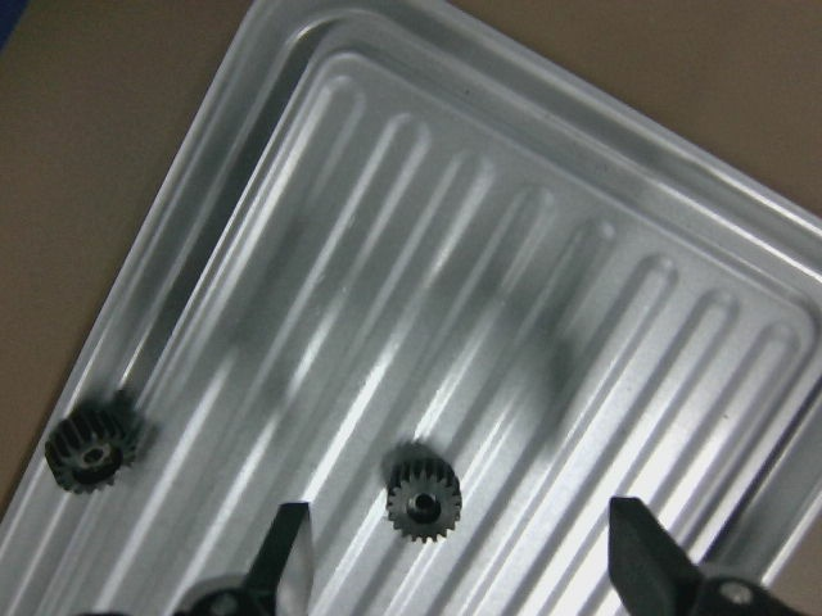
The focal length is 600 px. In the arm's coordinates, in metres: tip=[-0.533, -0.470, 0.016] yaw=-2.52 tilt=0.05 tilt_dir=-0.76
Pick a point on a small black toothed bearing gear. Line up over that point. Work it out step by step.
Small black toothed bearing gear: pixel (421, 494)
Going straight down, the gripper lands at: (455, 511)
Error right in the image ≈ -0.009 m
Error up in the image ≈ 0.003 m
Image right, in the arm's axes = (cos(yaw), sin(yaw)) = (cos(-2.52), sin(-2.52)) = (-0.813, -0.582)
Image up, in the arm's axes = (-sin(yaw), cos(yaw)) = (0.582, -0.813)
Move = error right · image right + error up · image up = -0.009 · (-0.813, -0.582) + 0.003 · (0.582, -0.813) = (0.009, 0.003) m
New position = tip + move = (-0.533, -0.470) + (0.009, 0.003) = (-0.524, -0.467) m
Distance to move = √(0.009² + 0.003²) = 0.009 m
Lined up to begin with (within 0.02 m)? 0.009 < 0.02, so yes
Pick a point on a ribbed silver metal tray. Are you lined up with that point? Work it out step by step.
Ribbed silver metal tray: pixel (514, 257)
Going straight down, the gripper lands at: (455, 511)
Error right in the image ≈ 0.018 m
Error up in the image ≈ 0.070 m
Image right, in the arm's axes = (cos(yaw), sin(yaw)) = (cos(-2.52), sin(-2.52)) = (-0.813, -0.582)
Image up, in the arm's axes = (-sin(yaw), cos(yaw)) = (0.582, -0.813)
Move = error right · image right + error up · image up = 0.018 · (-0.813, -0.582) + 0.070 · (0.582, -0.813) = (0.026, -0.067) m
New position = tip + move = (-0.533, -0.470) + (0.026, -0.067) = (-0.507, -0.537) m
Distance to move = √(0.026² + (-0.067)²) = 0.072 m
Lined up (within 0.02 m)? 0.072 ≥ 0.02, so no
